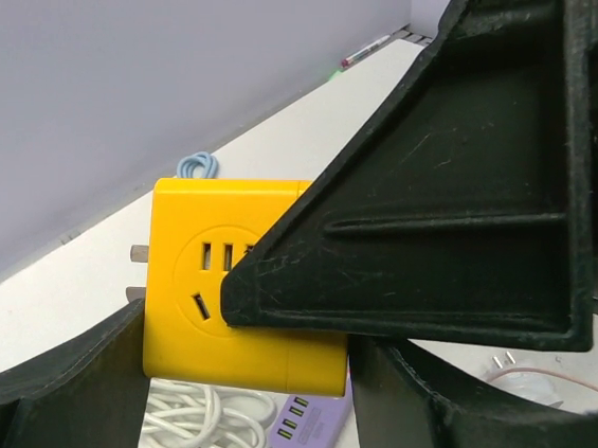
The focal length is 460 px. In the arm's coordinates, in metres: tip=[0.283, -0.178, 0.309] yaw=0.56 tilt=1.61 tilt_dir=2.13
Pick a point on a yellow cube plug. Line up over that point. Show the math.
Yellow cube plug: at (212, 214)
Going straight down, the gripper lands at: (251, 311)
Offset right in the image ≈ -0.006 m
Offset up in the image ≈ 0.008 m
Image right, in the arm's axes = (cos(yaw), sin(yaw)) = (cos(0.56), sin(0.56)) = (0.847, 0.531)
Image up, in the arm's axes = (-sin(yaw), cos(yaw)) = (-0.531, 0.847)
Move = offset right × image right + offset up × image up = -0.006 × (0.847, 0.531) + 0.008 × (-0.531, 0.847) = (-0.009, 0.004) m
Goal = tip + move = (0.283, -0.178) + (-0.009, 0.004) = (0.274, -0.174) m
Length of the move = √((-0.009)² + 0.004²) = 0.010 m
Lined up before the move (within 0.02 m)? 0.010 < 0.02, so yes
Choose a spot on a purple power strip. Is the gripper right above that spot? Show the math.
Purple power strip: at (305, 431)
Going straight down, the gripper lands at: (251, 311)
Offset right in the image ≈ -0.003 m
Offset up in the image ≈ 0.062 m, after correcting for the viewing angle (in raw pixels, the point is below the landing spot)
Image right, in the arm's axes = (cos(yaw), sin(yaw)) = (cos(0.56), sin(0.56)) = (0.847, 0.531)
Image up, in the arm's axes = (-sin(yaw), cos(yaw)) = (-0.531, 0.847)
Move = offset right × image right + offset up × image up = -0.003 × (0.847, 0.531) + 0.062 × (-0.531, 0.847) = (-0.035, 0.051) m
Goal = tip + move = (0.283, -0.178) + (-0.035, 0.051) = (0.248, -0.127) m
Length of the move = √((-0.035)² + 0.051²) = 0.062 m
Lined up (within 0.02 m)? 0.062 ≥ 0.02, so no
